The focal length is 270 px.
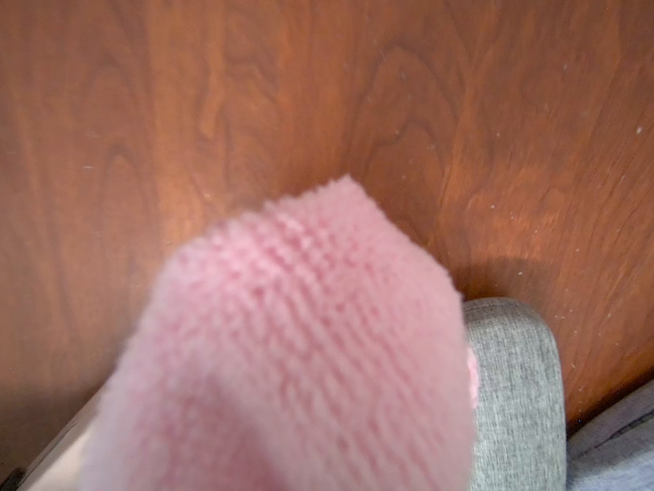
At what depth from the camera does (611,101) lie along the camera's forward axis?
120mm

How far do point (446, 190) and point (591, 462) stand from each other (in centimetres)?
18.0

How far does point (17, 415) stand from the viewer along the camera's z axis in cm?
19.8

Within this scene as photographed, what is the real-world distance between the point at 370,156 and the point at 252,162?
0.058m

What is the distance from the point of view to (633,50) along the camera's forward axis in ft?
0.372

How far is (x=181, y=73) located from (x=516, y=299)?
0.205 meters

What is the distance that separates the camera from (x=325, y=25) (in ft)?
0.391

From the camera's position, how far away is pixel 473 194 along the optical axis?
0.448ft

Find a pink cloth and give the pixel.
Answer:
(299,340)

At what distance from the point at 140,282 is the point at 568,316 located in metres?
0.250

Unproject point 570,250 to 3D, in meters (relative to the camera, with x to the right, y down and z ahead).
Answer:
(0.134, 0.002, 0.142)

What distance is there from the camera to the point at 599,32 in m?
0.112

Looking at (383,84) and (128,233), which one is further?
(128,233)

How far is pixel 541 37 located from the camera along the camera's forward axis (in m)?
0.114

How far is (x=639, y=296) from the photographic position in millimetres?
149

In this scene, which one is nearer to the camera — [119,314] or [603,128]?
[603,128]

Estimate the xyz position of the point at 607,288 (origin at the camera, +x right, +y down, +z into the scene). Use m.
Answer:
(0.161, 0.023, 0.148)
